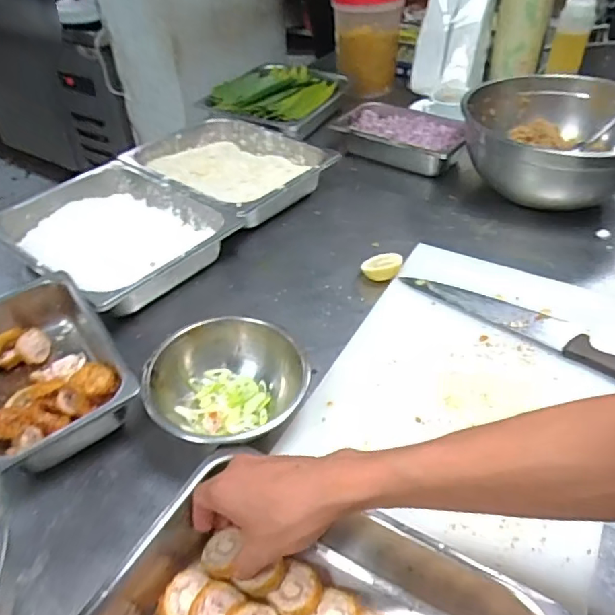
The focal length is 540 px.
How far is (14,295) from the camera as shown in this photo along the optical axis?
0.71 m

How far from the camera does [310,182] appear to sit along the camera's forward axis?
93.2 cm

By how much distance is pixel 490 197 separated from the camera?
1.01 meters

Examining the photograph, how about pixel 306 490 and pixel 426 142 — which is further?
pixel 426 142

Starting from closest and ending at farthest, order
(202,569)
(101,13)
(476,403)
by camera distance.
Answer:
(202,569), (476,403), (101,13)

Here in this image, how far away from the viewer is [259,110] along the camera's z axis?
1.18 meters

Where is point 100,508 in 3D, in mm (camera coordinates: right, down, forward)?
(-207, 201, 542)

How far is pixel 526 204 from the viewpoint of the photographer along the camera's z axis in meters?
0.93

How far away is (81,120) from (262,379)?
2.42 meters

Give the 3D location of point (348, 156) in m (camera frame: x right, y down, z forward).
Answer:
(0.085, -0.314, 1.122)

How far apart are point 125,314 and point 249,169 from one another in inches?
17.45

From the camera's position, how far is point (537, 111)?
1.05m

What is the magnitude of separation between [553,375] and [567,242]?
322mm

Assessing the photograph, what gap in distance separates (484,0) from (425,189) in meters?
0.53

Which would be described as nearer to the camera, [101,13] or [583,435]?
[583,435]

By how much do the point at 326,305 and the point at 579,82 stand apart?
0.70 m

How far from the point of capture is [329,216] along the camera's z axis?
94.3 centimetres

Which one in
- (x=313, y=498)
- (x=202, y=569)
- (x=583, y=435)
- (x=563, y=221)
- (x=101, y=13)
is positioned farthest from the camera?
(x=101, y=13)

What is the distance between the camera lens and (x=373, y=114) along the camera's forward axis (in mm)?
1153

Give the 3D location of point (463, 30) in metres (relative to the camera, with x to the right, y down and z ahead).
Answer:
(0.368, -0.652, 1.273)

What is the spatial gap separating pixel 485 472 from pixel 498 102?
89.2 cm

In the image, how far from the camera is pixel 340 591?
1.491 ft

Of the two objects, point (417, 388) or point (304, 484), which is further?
point (417, 388)
